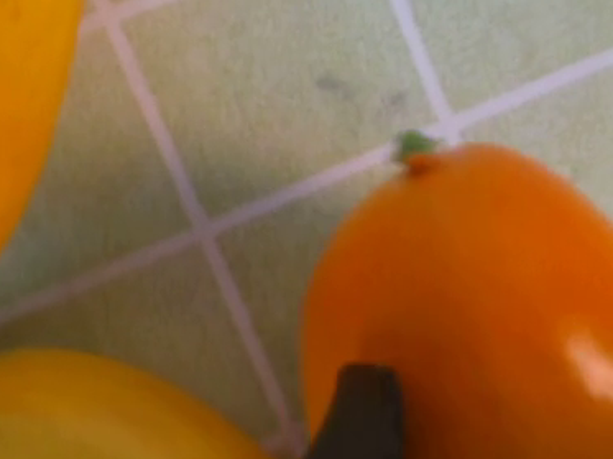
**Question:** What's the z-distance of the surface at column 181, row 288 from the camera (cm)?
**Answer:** Approximately 17.8 cm

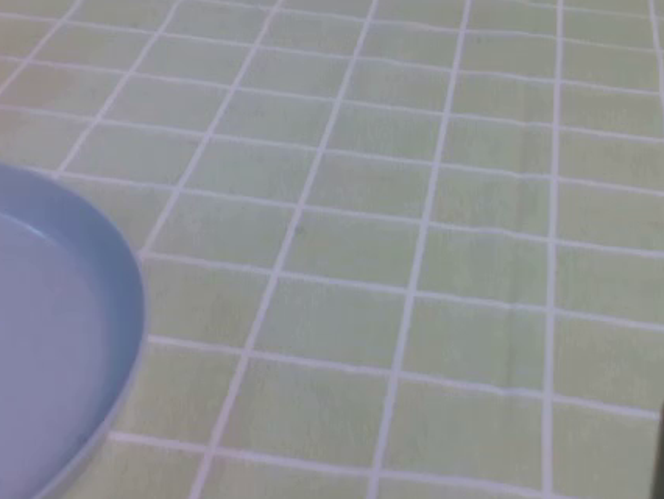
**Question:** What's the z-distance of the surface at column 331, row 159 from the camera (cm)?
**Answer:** Approximately 38.4 cm

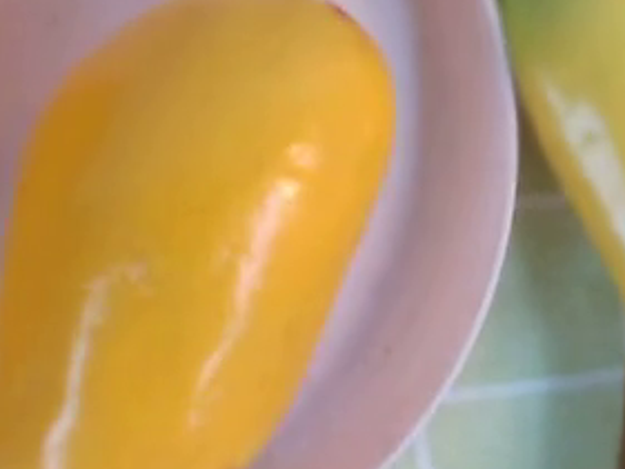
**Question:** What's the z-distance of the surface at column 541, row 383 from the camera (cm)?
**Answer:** Approximately 30.9 cm

